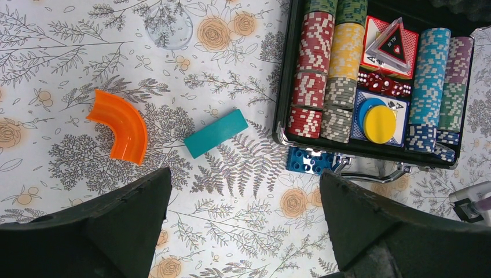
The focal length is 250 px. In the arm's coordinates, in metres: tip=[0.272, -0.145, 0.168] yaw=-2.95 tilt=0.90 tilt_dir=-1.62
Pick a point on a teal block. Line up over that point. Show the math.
Teal block: pixel (230, 124)
Spot straight below the gripper: (206, 156)
Offset right in the image ≈ 0.027 m
Offset up in the image ≈ 0.038 m
Image right, in the arm's axes = (cos(yaw), sin(yaw)) = (cos(-2.95), sin(-2.95)) = (-0.982, -0.190)
Image up, in the arm's axes = (-sin(yaw), cos(yaw)) = (0.190, -0.982)
Move = offset right × image right + offset up × image up = 0.027 × (-0.982, -0.190) + 0.038 × (0.190, -0.982) = (-0.019, -0.042) m
Goal = tip + move = (0.272, -0.145) + (-0.019, -0.042) = (0.253, -0.187) m
Length of the move = √((-0.019)² + (-0.042)²) = 0.046 m
Lined up before the move (within 0.02 m)? 0.046 ≥ 0.02, so no
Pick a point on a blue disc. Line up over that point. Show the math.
Blue disc: pixel (372, 102)
Spot straight below the gripper: (206, 156)
Offset right in the image ≈ 0.211 m
Offset up in the image ≈ 0.070 m
Image right, in the arm's axes = (cos(yaw), sin(yaw)) = (cos(-2.95), sin(-2.95)) = (-0.982, -0.190)
Image up, in the arm's axes = (-sin(yaw), cos(yaw)) = (0.190, -0.982)
Move = offset right × image right + offset up × image up = 0.211 × (-0.982, -0.190) + 0.070 × (0.190, -0.982) = (-0.194, -0.109) m
Goal = tip + move = (0.272, -0.145) + (-0.194, -0.109) = (0.078, -0.254) m
Length of the move = √((-0.194)² + (-0.109)²) = 0.223 m
Lined up before the move (within 0.02 m)? 0.223 ≥ 0.02, so no
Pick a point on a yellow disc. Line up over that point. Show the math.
Yellow disc: pixel (379, 121)
Spot straight below the gripper: (206, 156)
Offset right in the image ≈ 0.218 m
Offset up in the image ≈ 0.044 m
Image right, in the arm's axes = (cos(yaw), sin(yaw)) = (cos(-2.95), sin(-2.95)) = (-0.982, -0.190)
Image up, in the arm's axes = (-sin(yaw), cos(yaw)) = (0.190, -0.982)
Move = offset right × image right + offset up × image up = 0.218 × (-0.982, -0.190) + 0.044 × (0.190, -0.982) = (-0.206, -0.085) m
Goal = tip + move = (0.272, -0.145) + (-0.206, -0.085) = (0.066, -0.230) m
Length of the move = √((-0.206)² + (-0.085)²) = 0.223 m
Lined up before the move (within 0.02 m)? 0.223 ≥ 0.02, so no
